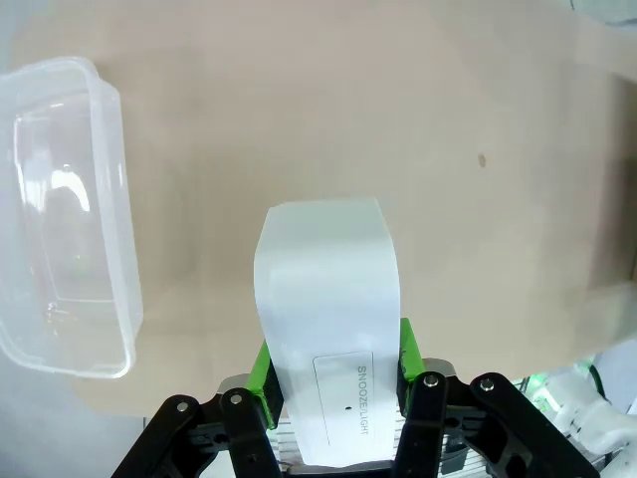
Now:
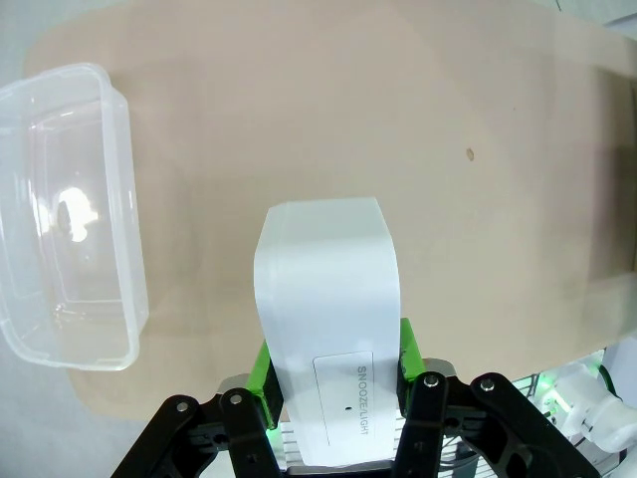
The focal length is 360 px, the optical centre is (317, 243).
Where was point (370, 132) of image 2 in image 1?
[380, 133]
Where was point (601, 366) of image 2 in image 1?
[592, 366]
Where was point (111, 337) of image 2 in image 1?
[105, 336]
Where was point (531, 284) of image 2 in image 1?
[533, 291]
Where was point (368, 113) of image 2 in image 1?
[379, 112]
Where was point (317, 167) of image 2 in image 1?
[322, 169]
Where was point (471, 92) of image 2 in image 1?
[487, 94]
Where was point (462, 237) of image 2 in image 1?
[468, 244]
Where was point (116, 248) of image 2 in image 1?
[109, 258]
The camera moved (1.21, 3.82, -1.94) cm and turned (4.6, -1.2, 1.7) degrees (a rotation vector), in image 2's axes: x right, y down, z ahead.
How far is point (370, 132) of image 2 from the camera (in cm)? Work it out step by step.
Match in image 1: (380, 133)
Lens distortion: small
Without the rotation = (380, 133) rotated by (-4.6, 1.2, -1.7) degrees = (384, 162)
Parallax in y = 162 - 132 = 30 px
Pixels from centre = 162 - 243 = -81 px
Depth = (focal length * move down - pixels from centre * move ahead) / parallax = (360 * 3.82 - (-81) * (-1.94)) / 30 = (1375.2 - 157.14) / 30 = 1218.06 / 30 = 40.6 cm
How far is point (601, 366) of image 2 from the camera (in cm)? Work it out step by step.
Match in image 1: (592, 366)
Lens distortion: too large to triangulate
Depth by eye ~ 69.2 cm
